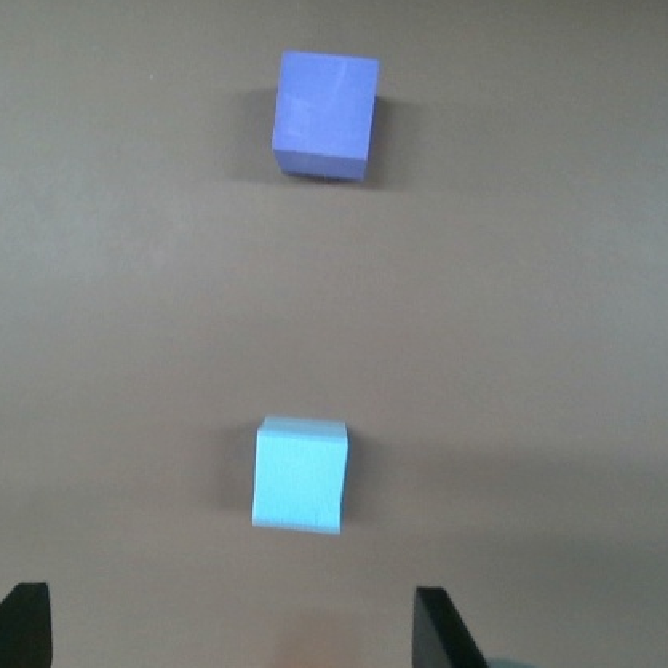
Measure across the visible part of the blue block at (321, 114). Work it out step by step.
Real size ≈ 5.8 cm
Opposite edges: (277, 109), (370, 121)
Size in pixels = √((370 − 277)² + (121 − 109)²) = 94 px
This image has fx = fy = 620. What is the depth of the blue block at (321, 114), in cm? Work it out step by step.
Distance = focal length × real size / size in pixels = 620 × 5.8 / 94 = 38.3 cm
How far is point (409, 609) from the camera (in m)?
0.469
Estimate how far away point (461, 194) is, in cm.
43.4
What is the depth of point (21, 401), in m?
0.476
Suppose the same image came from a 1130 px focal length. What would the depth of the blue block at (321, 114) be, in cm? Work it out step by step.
Distance = focal length × real size / size in pixels = 1130 × 5.8 / 94 = 69.7 cm
